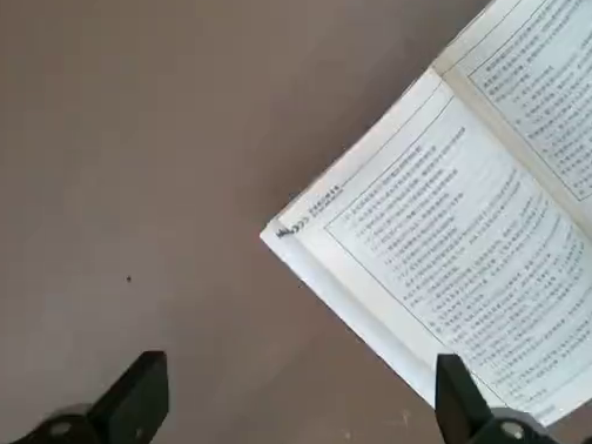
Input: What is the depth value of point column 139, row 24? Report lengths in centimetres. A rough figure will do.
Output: 30 cm
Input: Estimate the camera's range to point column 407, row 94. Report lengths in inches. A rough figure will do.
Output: 11 in
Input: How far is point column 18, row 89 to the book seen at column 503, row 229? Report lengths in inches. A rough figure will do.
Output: 13 in
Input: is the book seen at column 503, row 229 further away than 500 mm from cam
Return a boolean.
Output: False
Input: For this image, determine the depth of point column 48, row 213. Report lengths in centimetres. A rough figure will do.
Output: 31 cm
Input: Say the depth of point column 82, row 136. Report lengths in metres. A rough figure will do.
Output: 0.31 m
